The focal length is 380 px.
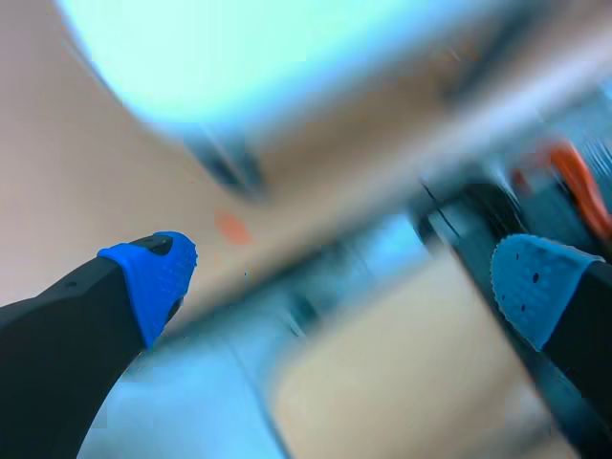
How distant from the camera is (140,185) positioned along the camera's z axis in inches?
11.21

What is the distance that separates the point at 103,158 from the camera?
285 millimetres

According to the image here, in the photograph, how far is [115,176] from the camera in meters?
0.28
